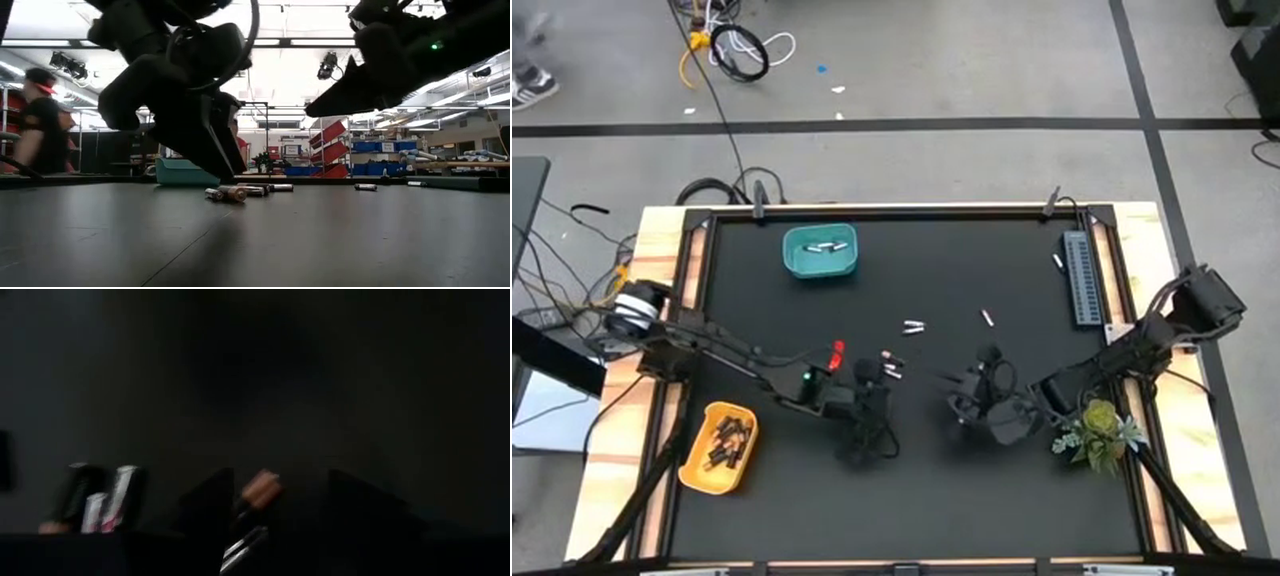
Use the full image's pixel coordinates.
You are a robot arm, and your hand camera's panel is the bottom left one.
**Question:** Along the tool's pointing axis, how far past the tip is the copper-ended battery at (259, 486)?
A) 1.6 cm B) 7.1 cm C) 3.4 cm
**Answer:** A

